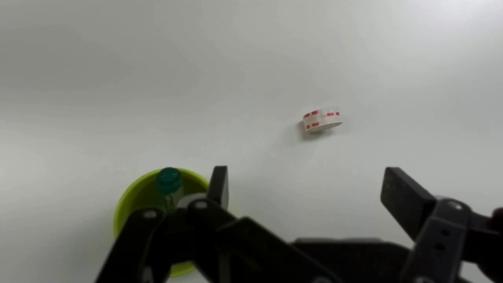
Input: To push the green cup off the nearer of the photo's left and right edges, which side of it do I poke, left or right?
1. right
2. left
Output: 1
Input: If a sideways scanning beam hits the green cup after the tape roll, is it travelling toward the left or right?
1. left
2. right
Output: 1
